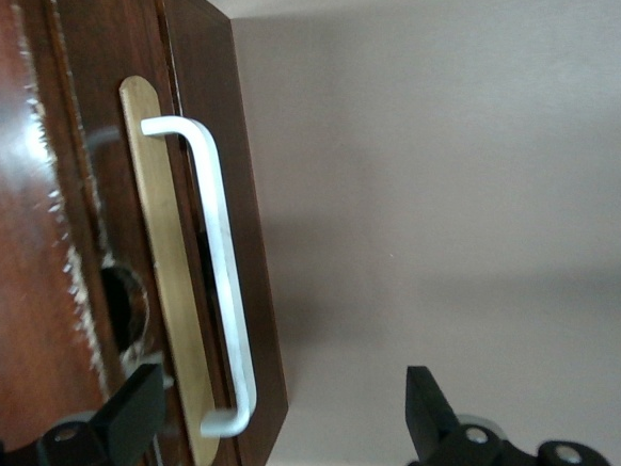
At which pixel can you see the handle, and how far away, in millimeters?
(222, 271), 209 millimeters

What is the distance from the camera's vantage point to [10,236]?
0.503 ft

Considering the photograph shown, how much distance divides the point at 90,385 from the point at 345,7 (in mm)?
299

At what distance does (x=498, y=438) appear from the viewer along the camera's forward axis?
0.104 metres

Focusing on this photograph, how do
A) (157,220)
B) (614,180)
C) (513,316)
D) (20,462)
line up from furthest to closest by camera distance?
(513,316) → (614,180) → (157,220) → (20,462)

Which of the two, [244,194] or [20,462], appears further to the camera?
[244,194]

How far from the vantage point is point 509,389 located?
0.342 m

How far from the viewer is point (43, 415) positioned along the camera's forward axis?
0.168 meters

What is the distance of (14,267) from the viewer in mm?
156

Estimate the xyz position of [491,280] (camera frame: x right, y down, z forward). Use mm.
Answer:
(144, 38, 329)

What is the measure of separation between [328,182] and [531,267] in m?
0.173

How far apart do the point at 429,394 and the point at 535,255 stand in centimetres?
23.7

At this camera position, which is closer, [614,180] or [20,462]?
[20,462]

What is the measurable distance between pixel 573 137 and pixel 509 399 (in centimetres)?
21.6

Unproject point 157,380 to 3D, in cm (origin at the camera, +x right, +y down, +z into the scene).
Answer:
(-5.4, 5.2, 14.6)

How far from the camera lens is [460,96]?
0.308 meters

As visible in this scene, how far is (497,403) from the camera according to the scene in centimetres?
34.6

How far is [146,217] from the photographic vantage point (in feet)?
0.631
